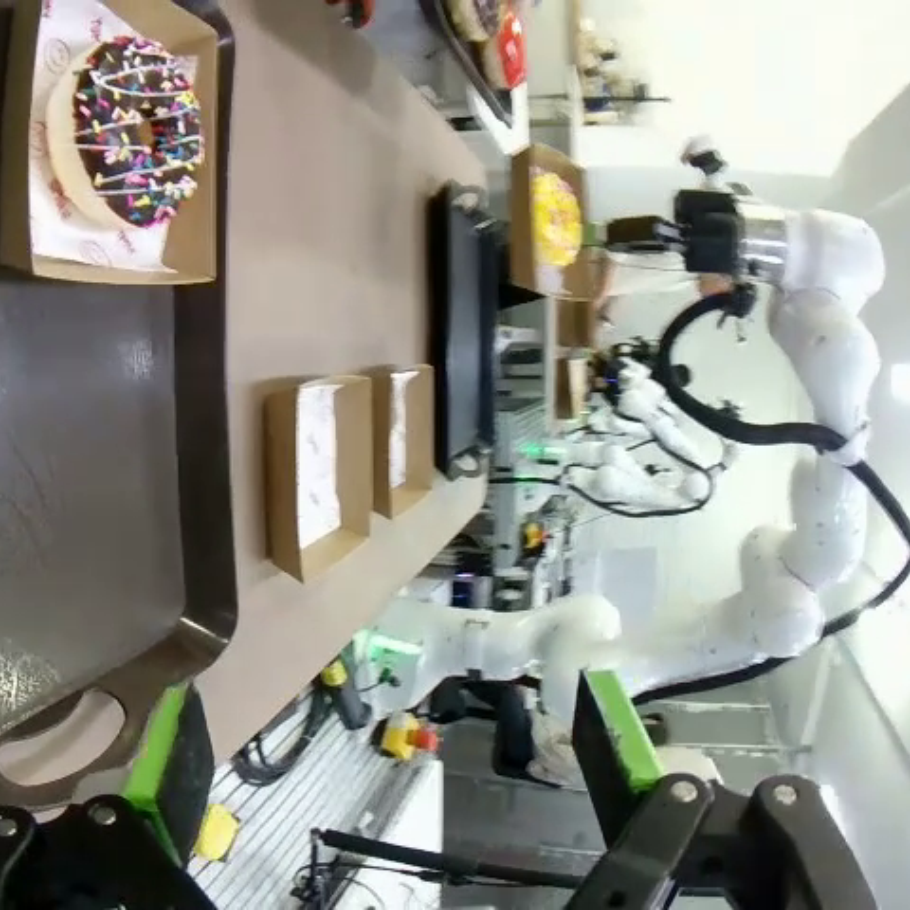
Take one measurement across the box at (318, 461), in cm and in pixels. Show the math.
Actual size ≈ 15.5 cm
Endpoints: (317, 380), (321, 573)
Size in the image = √((321 - 317)² + (573 - 380)²) = 193 px
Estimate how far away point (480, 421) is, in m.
1.060
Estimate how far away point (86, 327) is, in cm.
30.9
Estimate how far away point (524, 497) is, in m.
2.875
